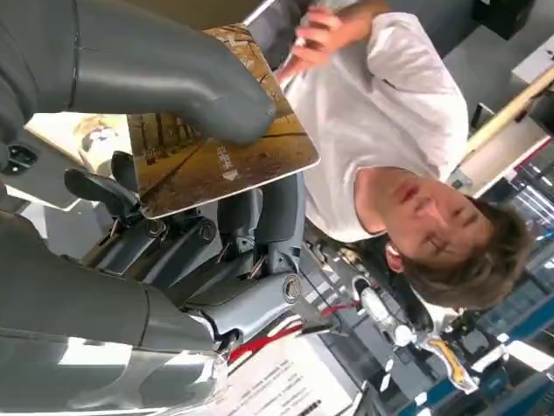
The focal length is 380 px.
Is distance camera to point [433, 317] smaller than 80 centimetres? Write 1 for yes and 0 for no.
0

Is distance camera to point [550, 59] smaller than 130 centimetres? Write 1 for yes and 0 for no.
0

Is distance camera to point [480, 89] smaller than 500 centimetres? Write 1 for yes and 0 for no.
1

Is distance camera to point [483, 45] smaller than 400 centimetres? Write 1 for yes and 0 for no.
1

Is distance camera to point [547, 158] smaller than 200 centimetres? Write 1 for yes and 0 for no.
0

Is distance camera to point [456, 321] smaller than 240 centimetres? Write 1 for yes and 0 for no.
1

Could you estimate how far point [535, 83] is from the camera in centimetres? No need to be exact. Write numbers in words.
two hundred twenty-eight centimetres

